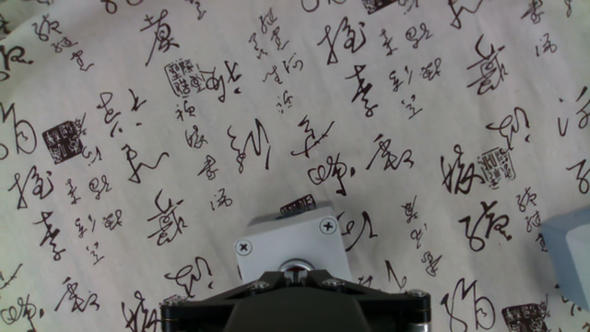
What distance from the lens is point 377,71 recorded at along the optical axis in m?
0.35

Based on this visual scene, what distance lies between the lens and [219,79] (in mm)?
356

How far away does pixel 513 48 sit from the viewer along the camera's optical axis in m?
0.35

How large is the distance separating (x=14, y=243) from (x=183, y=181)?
0.537ft

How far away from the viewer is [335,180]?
359 mm

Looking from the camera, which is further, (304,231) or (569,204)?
(569,204)

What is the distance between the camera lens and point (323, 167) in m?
0.36

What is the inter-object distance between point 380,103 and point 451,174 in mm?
85

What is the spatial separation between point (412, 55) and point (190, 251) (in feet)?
0.83

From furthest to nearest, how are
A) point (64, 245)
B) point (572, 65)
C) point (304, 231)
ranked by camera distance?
point (64, 245), point (572, 65), point (304, 231)

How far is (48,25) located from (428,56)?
12.62 inches

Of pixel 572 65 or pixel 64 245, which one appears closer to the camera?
pixel 572 65

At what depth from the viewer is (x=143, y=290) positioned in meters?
0.37

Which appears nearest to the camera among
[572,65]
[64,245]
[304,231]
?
[304,231]

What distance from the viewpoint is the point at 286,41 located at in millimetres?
352

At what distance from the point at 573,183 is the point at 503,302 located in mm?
118

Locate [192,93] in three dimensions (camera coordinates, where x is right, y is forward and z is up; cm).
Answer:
(-9.1, 35.8, 6.7)

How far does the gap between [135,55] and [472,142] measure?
29.5 cm

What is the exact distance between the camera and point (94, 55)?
357 millimetres

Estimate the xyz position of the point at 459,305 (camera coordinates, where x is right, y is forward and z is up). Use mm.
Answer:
(140, 364, -116)

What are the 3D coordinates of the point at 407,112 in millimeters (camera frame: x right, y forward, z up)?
(92, 354, 51)

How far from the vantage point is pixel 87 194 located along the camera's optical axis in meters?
0.37

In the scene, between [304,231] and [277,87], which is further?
[277,87]
